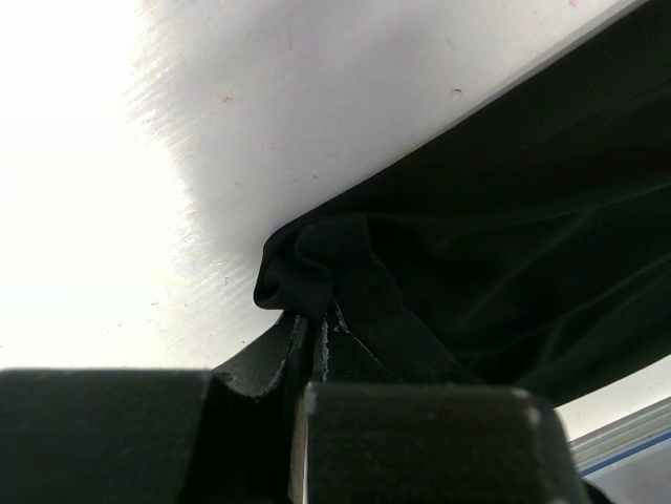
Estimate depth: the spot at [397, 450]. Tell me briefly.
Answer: The spot at [397, 450] is at a depth of 3 cm.
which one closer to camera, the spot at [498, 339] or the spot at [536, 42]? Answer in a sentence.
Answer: Weighing the spot at [498, 339] against the spot at [536, 42] for camera distance, the nearer is the spot at [536, 42].
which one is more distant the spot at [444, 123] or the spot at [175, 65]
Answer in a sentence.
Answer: Between the spot at [444, 123] and the spot at [175, 65], the object deeper in the scene is the spot at [444, 123].
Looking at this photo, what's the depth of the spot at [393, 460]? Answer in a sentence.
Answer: From where the picture was taken, the spot at [393, 460] is about 3 cm away.
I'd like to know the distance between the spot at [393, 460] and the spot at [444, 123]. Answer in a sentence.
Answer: In the real scene, the spot at [393, 460] and the spot at [444, 123] are separated by 11 cm, point to point.
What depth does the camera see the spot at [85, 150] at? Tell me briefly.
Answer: The spot at [85, 150] sits 11 cm from the camera.
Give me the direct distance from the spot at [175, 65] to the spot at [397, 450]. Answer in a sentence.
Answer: Measured point to point, the spot at [175, 65] and the spot at [397, 450] are 10 cm apart.
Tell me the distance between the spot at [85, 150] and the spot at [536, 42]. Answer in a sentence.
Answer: Between the spot at [85, 150] and the spot at [536, 42], the distance is 13 cm.
